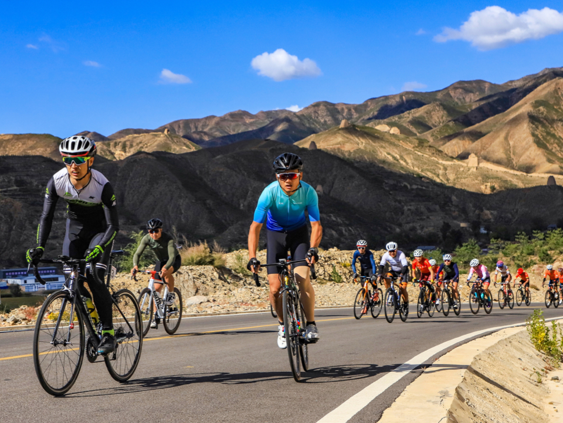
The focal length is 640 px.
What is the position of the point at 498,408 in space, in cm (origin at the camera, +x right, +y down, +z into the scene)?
(201, 182, 586)

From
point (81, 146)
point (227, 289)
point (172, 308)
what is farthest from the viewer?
point (227, 289)

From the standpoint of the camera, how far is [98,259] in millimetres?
5686

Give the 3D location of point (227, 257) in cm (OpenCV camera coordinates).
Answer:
(-287, 244, 3363)

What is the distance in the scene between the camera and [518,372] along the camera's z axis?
342 inches

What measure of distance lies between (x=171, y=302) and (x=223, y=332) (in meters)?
1.20

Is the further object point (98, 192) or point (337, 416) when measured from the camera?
point (98, 192)

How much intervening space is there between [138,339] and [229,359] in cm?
184

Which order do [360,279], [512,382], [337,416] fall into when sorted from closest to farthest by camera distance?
[337,416], [512,382], [360,279]

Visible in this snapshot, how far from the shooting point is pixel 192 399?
5399 millimetres

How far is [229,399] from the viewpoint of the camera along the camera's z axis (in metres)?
5.42

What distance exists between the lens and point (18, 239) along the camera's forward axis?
78551 millimetres

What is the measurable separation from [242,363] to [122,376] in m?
1.87

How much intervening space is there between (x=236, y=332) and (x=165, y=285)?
5.29 ft

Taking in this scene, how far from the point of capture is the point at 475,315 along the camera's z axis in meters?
19.2

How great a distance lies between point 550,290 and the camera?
85.3 ft

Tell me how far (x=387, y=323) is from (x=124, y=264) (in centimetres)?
1835

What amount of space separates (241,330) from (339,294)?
15.8m

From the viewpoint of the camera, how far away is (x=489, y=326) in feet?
47.4

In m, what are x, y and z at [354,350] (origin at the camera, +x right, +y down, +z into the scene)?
(1.06, 2.01, 9.19)

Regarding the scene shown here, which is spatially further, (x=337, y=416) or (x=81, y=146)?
(x=81, y=146)

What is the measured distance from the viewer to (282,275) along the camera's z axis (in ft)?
20.6

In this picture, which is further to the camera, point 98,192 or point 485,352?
point 485,352
